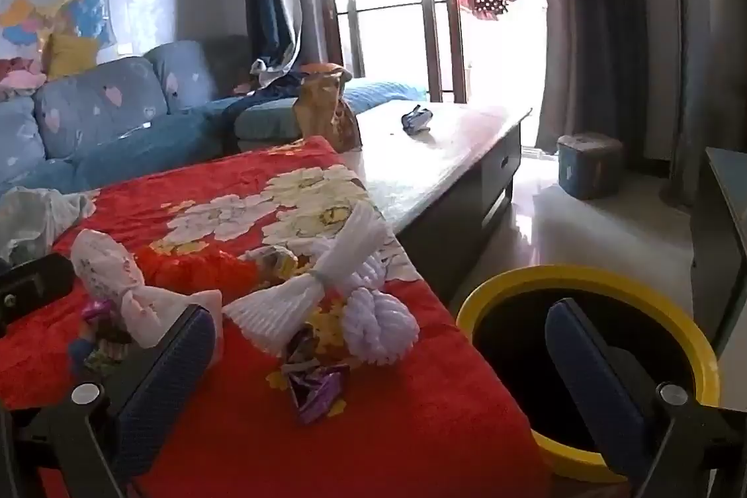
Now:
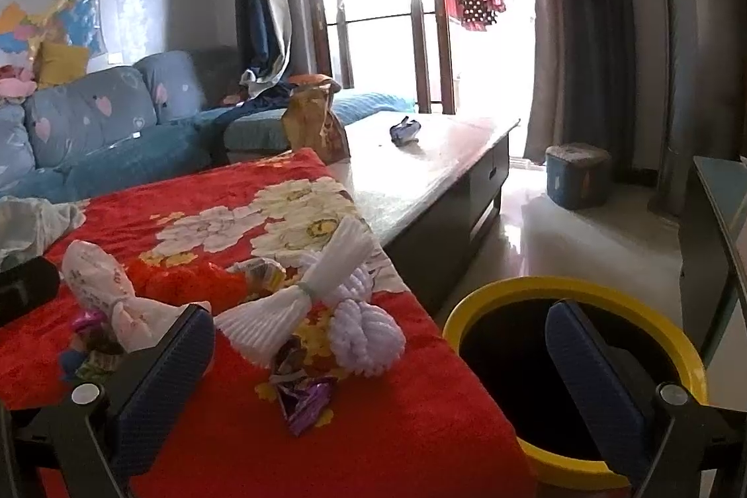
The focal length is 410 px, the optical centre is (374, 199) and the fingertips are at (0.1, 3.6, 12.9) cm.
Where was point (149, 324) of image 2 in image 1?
[158, 312]
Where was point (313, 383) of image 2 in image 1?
[326, 372]
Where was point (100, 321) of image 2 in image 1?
[109, 309]
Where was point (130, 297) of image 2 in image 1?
[139, 286]
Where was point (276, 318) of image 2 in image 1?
[288, 306]
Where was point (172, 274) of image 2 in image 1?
[182, 262]
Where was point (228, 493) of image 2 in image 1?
[236, 486]
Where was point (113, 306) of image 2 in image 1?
[122, 295]
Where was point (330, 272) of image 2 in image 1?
[343, 260]
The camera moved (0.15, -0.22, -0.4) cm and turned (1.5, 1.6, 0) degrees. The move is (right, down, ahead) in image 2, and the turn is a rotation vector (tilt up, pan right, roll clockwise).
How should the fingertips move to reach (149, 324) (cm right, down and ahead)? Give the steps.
Match in image 1: (158, 312)
Lens distortion: too large to triangulate
Estimated depth ≈ 25.0 cm
Right of the camera ≈ -16.1 cm
Down from the camera ≈ 9.0 cm
From the fingertips = (right, down, depth) - fingertips = (-16.1, 9.0, 25.0) - (0.1, 3.6, 12.9) = (-16.2, 5.4, 12.1) cm
Would the fingertips close on that exact spot? no
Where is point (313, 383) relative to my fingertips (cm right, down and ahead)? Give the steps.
Match in image 1: (326, 372)
Lens distortion: too large to triangulate
Estimated depth ≈ 25.3 cm
Right of the camera ≈ -4.1 cm
Down from the camera ≈ 12.4 cm
From the fingertips = (right, down, depth) - fingertips = (-4.1, 12.4, 25.3) - (0.1, 3.6, 12.9) = (-4.2, 8.8, 12.4) cm
Would the fingertips close on that exact spot? no
